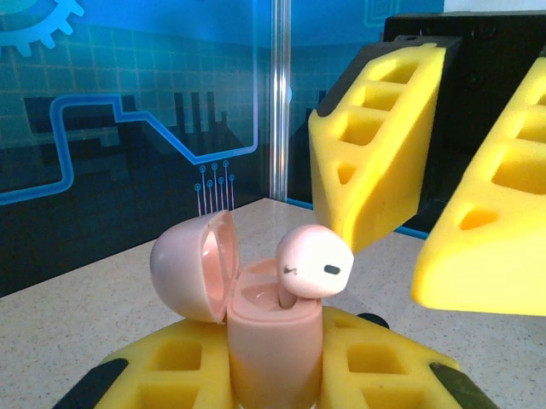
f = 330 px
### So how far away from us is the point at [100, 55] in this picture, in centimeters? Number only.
55.1

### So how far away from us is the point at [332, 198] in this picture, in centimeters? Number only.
7.5

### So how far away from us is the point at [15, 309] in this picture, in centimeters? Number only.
47.7

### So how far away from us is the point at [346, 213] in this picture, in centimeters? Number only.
7.2

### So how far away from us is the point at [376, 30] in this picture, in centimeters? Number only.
72.2

